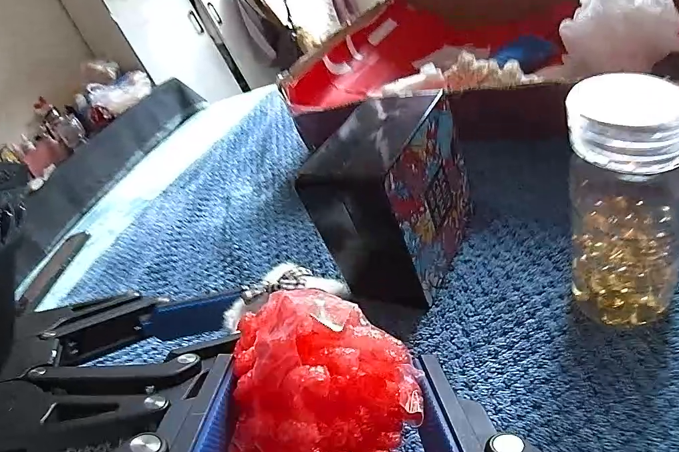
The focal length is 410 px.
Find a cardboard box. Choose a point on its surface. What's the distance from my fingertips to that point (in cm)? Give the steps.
Where the fingertips would meet: pixel (326, 374), depth ≈ 12.9 cm
Cardboard box: pixel (387, 196), depth ≈ 13.1 cm
Forward = object depth − fingertip depth = 13.1 − 12.9 = 0.2 cm
Right of the fingertips ≈ 2.0 cm
Down from the fingertips ≈ -5.7 cm
Total distance = √(forward² + right² + down²) = √(0.2² + 2.0² + (-5.7)²) = 6.0 cm
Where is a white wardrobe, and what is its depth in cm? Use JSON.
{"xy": [179, 25], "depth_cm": 153.7}
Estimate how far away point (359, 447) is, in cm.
9.1
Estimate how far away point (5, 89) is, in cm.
137.1
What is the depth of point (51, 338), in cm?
15.1
